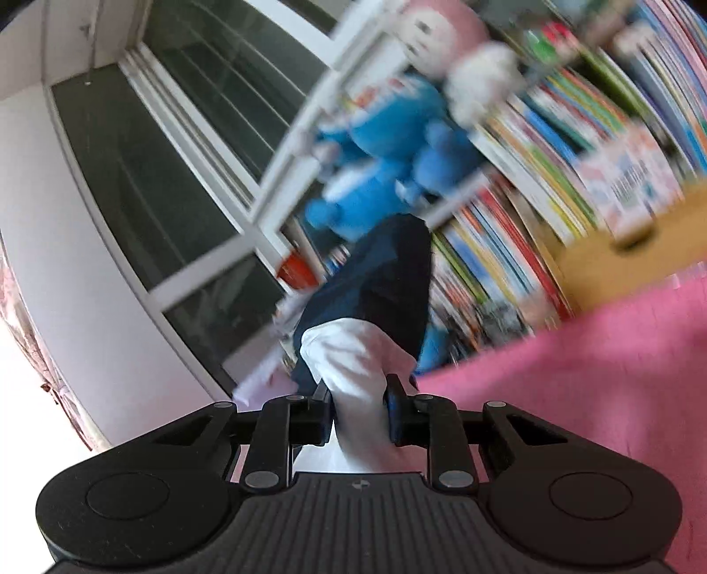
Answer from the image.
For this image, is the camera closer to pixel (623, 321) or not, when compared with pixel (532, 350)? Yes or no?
yes

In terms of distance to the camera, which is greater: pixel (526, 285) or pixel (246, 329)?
pixel (246, 329)

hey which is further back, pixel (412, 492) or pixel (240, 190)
pixel (240, 190)

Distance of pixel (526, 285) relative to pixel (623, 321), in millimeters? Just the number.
176

